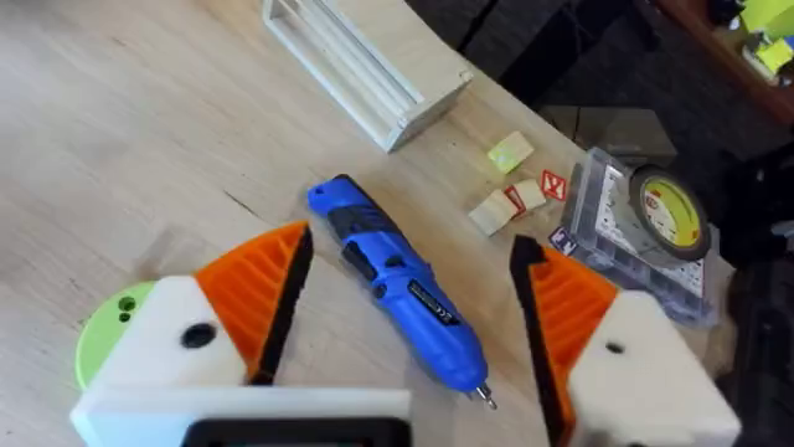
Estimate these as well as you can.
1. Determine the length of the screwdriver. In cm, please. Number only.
23.0
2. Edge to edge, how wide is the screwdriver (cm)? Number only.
4.9
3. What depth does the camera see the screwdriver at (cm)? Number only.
35.0
